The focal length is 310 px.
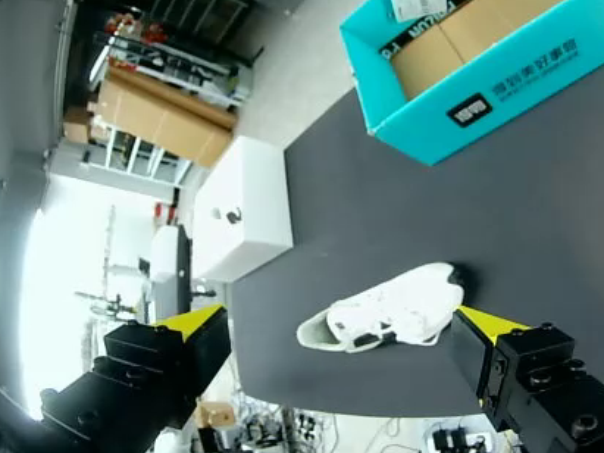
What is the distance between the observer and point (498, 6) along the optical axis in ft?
1.212

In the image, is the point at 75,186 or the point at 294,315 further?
the point at 75,186

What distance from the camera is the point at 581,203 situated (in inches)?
10.93

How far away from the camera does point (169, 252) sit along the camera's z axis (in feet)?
6.057

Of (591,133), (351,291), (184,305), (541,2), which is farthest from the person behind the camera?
(184,305)

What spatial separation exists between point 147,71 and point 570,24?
3696 millimetres

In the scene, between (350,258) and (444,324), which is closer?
(444,324)

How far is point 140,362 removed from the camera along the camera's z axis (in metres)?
0.075

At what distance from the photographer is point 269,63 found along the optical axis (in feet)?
10.306

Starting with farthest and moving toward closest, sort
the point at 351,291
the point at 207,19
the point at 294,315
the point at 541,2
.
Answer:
the point at 207,19, the point at 294,315, the point at 351,291, the point at 541,2

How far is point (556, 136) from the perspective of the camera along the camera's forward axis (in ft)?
1.016

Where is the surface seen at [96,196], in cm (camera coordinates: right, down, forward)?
(-342.5, -41.0, 432.0)

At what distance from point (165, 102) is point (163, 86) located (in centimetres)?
19.5

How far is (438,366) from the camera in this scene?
42.0 cm

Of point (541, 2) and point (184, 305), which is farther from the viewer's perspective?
point (184, 305)

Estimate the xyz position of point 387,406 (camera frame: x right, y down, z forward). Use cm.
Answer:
(14.2, 33.0, 48.1)

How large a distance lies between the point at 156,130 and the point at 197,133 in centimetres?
55.6

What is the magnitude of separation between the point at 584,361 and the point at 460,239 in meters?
0.267

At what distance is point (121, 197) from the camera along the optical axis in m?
4.680

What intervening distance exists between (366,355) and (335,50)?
227.9 cm

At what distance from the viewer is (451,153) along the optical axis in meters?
0.452

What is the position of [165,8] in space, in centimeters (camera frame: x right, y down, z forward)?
(-230.3, -332.5, 367.9)

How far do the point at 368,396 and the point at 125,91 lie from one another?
363.4 centimetres
